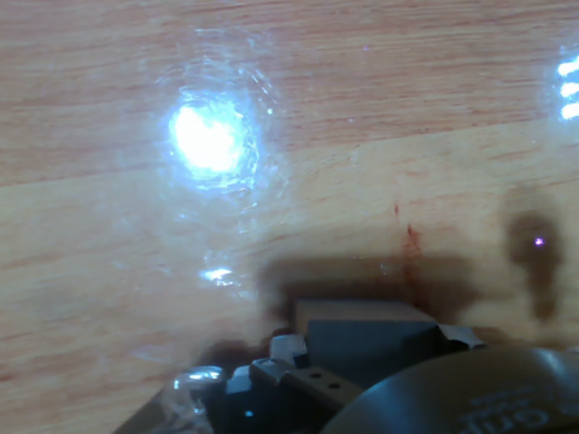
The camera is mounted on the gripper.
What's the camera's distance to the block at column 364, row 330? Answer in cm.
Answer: 17.7 cm
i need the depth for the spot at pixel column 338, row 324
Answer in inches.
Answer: 7.0 in
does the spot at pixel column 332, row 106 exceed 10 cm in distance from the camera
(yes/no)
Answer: yes
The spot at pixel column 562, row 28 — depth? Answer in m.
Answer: 0.254 m
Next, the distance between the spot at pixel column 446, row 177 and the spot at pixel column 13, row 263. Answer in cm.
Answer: 19.5 cm
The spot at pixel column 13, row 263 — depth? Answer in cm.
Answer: 23.4 cm
